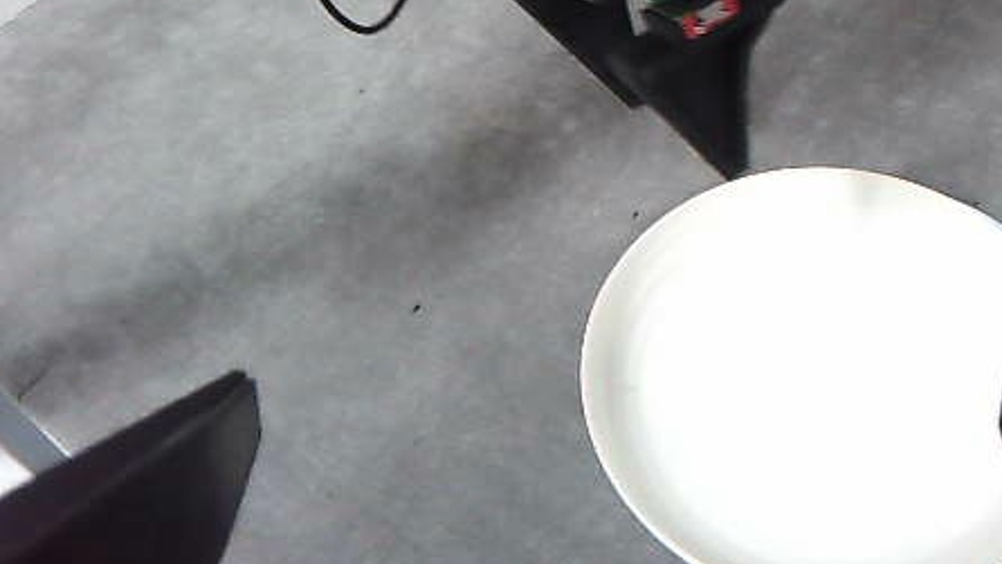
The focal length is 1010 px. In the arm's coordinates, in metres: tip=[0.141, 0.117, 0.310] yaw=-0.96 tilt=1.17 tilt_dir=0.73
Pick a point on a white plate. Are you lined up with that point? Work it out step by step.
White plate: at (836, 389)
Spot straight below the gripper: below the picture
Offset right in the picture ≈ 0.017 m
Offset up in the picture ≈ 0.170 m
Picture right, in the arm's axes = (cos(yaw), sin(yaw)) = (cos(-0.96), sin(-0.96)) = (0.574, -0.819)
Picture up, in the arm's axes = (-sin(yaw), cos(yaw)) = (0.819, 0.574)
Move = offset right × picture right + offset up × picture up = 0.017 × (0.574, -0.819) + 0.170 × (0.819, 0.574) = (0.149, 0.084) m
Goal = tip + move = (0.141, 0.117) + (0.149, 0.084) = (0.290, 0.201) m
Length of the move = √(0.149² + 0.084²) = 0.171 m
Lined up (within 0.02 m)? 0.171 ≥ 0.02, so no
